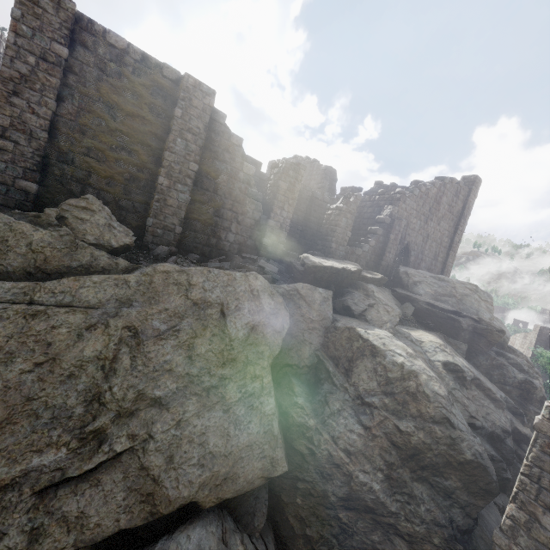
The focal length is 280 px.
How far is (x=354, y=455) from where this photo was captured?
25.0 feet

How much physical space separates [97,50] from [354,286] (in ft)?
46.5

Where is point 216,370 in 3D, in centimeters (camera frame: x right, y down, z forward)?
(-163, 265, 761)

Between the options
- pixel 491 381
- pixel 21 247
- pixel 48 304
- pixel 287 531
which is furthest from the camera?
pixel 491 381

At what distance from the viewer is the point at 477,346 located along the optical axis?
50.4ft

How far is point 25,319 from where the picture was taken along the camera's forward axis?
621 cm

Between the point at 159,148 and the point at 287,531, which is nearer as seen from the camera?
the point at 287,531

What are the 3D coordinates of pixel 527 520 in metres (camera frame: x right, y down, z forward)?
(5.15, 5.01, 5.62)

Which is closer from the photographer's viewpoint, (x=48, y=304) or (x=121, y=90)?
(x=48, y=304)

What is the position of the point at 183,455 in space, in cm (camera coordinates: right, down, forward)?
(-221, 434, 663)

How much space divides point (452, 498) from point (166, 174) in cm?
1385

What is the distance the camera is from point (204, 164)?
38.7ft

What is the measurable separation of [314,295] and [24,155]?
418 inches

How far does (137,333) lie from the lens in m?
7.05

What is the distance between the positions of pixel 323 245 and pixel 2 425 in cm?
1510

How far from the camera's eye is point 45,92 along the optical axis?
8.55m

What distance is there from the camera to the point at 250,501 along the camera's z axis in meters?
7.75

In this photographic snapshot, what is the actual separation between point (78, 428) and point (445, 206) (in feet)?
89.0

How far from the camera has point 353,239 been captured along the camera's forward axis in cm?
2250

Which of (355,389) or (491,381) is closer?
(355,389)

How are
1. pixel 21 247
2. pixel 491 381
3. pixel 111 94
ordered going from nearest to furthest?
pixel 21 247, pixel 111 94, pixel 491 381

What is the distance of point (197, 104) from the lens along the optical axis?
428 inches

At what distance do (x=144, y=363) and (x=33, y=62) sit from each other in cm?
962
